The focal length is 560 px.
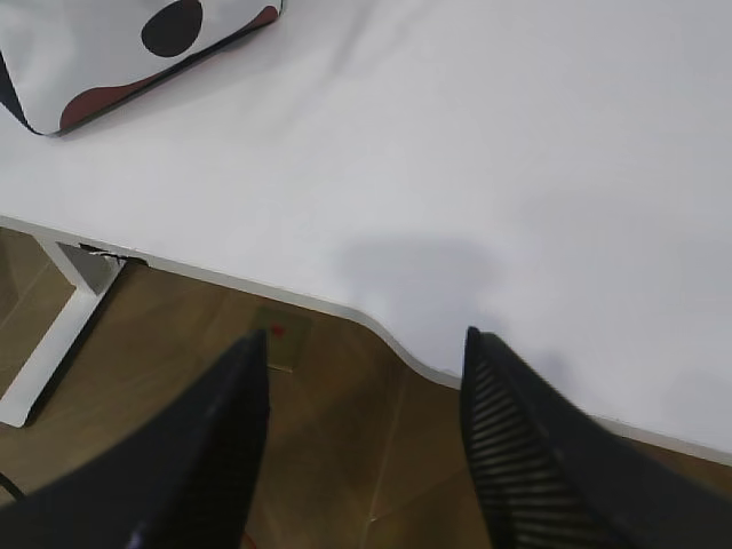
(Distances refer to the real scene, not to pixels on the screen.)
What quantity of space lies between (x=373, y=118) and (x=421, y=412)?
897 mm

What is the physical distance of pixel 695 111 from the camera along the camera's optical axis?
44.6 centimetres

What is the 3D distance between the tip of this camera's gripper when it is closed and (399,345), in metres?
0.216

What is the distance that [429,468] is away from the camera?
3.752ft

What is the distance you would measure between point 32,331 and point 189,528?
1.391 metres

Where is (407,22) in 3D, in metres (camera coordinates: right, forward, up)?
(0.035, 0.501, 0.206)

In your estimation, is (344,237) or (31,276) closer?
(344,237)

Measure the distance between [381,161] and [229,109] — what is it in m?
0.128

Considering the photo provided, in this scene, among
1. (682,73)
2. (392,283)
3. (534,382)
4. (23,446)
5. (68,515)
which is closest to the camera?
(68,515)

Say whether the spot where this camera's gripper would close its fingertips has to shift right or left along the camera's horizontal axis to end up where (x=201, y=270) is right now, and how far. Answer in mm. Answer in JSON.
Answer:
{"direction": "left", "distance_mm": 106}

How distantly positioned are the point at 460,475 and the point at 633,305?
0.892m

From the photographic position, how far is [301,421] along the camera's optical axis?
3.872ft

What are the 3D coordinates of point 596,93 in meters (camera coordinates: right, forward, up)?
(0.184, 0.455, 0.129)

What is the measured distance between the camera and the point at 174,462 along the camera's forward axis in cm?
7.3

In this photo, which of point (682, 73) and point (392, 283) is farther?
point (682, 73)

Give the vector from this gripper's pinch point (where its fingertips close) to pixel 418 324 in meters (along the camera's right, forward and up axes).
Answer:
(0.031, 0.218, -0.017)

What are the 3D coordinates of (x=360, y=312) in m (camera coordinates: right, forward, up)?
(-0.005, 0.345, -0.036)

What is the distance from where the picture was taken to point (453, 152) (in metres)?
0.417

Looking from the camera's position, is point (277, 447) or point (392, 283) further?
point (277, 447)

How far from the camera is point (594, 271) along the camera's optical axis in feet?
1.191

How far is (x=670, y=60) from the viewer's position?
47.9 cm

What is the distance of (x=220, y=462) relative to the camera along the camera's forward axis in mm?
86

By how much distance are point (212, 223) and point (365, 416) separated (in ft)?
2.959

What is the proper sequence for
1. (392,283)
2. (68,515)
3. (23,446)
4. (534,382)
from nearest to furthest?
(68,515) < (534,382) < (392,283) < (23,446)

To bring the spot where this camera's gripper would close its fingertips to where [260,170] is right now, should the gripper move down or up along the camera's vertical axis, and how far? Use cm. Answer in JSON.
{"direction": "up", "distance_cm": 8.5}

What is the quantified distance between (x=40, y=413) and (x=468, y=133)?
44.16 inches

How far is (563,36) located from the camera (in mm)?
495
